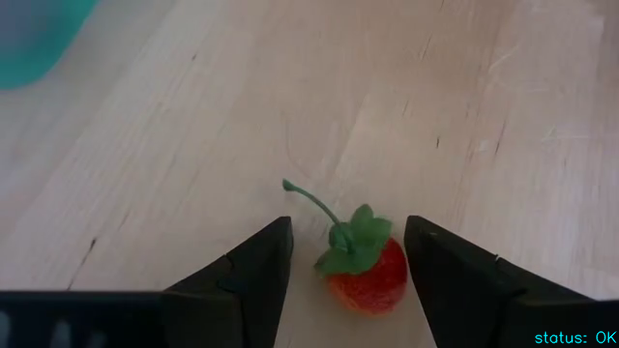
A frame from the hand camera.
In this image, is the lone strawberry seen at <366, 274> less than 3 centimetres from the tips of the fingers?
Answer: yes
